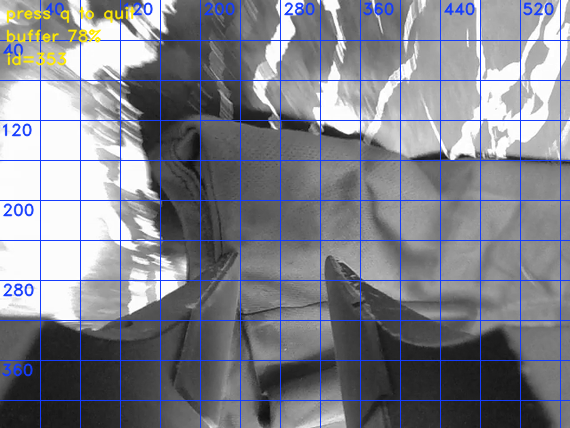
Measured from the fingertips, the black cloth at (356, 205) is 0.04 m away.
